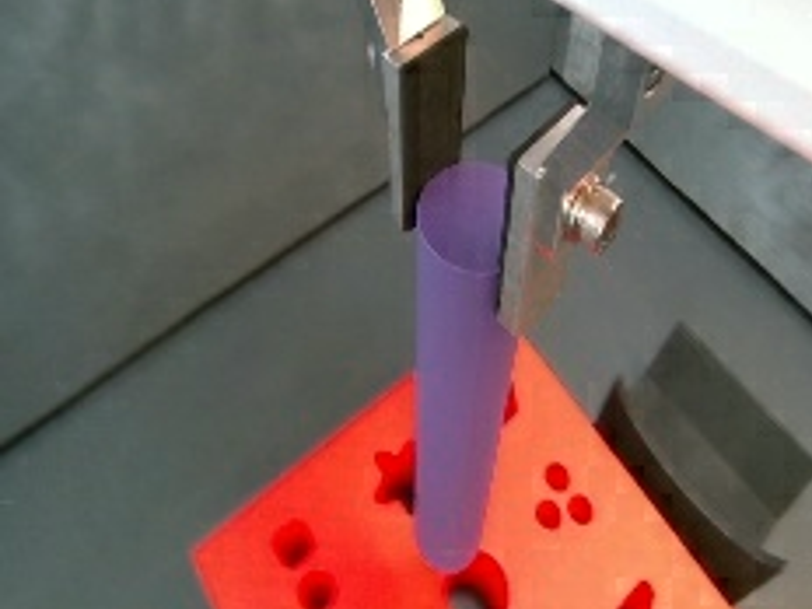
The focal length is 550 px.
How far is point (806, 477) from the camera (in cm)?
36.7
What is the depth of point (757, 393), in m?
0.428
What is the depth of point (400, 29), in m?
0.138
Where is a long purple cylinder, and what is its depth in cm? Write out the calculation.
Location: (463, 358)
Edges: (418, 367), (509, 367)
Apparent span = 509 - 418 = 91 px
Physical span: about 3.1 cm
Depth = focal length * physical span / apparent span = 550 * 3.1 / 91 = 18.7 cm
